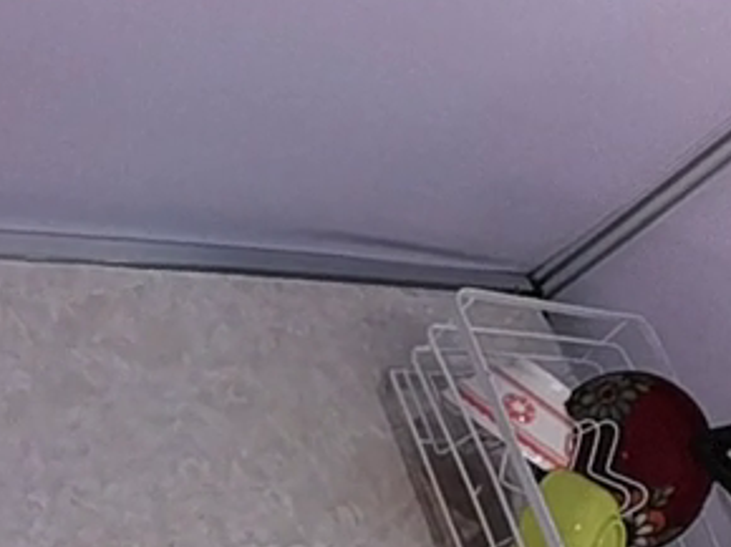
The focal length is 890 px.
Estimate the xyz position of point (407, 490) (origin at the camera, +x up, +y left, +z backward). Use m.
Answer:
(-0.163, -0.031, -0.657)

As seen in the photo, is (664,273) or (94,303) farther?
(664,273)

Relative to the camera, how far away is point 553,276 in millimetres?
1022

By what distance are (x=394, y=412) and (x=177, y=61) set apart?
33.2 centimetres

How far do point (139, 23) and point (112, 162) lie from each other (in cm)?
12.2

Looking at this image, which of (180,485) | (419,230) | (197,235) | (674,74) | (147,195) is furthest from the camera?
(419,230)

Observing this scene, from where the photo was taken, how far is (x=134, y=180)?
1.947 feet

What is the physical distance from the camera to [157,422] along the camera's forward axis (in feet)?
1.795

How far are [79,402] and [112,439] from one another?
0.030m

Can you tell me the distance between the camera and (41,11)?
436mm

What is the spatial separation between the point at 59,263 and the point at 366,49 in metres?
0.246

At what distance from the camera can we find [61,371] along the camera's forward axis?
0.520 metres

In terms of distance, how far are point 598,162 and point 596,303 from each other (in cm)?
22.4

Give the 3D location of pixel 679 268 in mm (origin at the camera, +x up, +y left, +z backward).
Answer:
(10, -344, -940)

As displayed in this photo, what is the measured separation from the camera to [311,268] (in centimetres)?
74.3

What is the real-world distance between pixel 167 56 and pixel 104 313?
0.575ft

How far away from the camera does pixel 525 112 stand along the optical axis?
2.343 ft

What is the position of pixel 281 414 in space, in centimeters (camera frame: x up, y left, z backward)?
(-9.9, 6.0, -62.0)

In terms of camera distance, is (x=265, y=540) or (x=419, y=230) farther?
(x=419, y=230)

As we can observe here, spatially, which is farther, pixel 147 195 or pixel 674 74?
pixel 674 74

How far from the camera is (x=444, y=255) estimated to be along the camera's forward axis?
888 mm

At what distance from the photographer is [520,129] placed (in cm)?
73.7

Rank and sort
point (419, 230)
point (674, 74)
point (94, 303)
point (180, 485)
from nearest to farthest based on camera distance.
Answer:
point (180, 485)
point (94, 303)
point (674, 74)
point (419, 230)
